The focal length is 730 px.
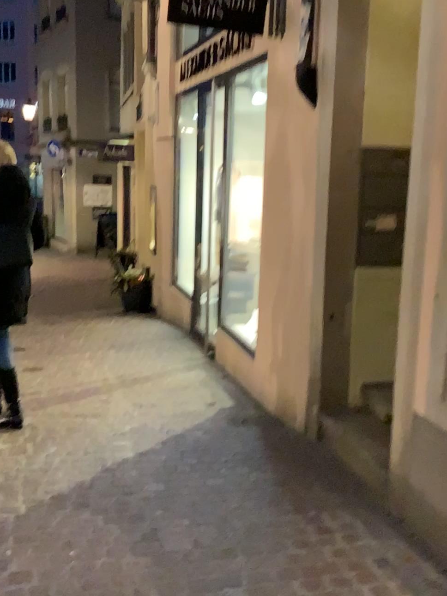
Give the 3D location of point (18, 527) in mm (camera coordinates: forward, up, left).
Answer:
(3072, -953, 851)

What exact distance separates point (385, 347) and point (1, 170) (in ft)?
8.05

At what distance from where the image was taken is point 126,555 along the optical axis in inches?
111

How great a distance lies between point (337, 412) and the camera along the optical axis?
4.32 m

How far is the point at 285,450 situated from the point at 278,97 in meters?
2.19

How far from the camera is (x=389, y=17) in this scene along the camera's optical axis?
3.84 meters

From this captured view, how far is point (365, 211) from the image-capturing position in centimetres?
411

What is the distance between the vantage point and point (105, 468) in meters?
3.73

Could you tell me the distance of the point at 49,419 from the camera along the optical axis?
4554 millimetres

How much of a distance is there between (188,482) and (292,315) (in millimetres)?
1404

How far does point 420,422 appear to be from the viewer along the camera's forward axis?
310 cm

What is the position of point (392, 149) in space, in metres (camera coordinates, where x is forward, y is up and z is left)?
(3.95, 0.80, -0.91)

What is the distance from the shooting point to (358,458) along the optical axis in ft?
12.0

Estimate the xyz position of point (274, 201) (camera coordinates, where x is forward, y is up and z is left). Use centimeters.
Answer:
(478, 63, -34)

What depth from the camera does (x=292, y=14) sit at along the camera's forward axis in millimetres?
4332
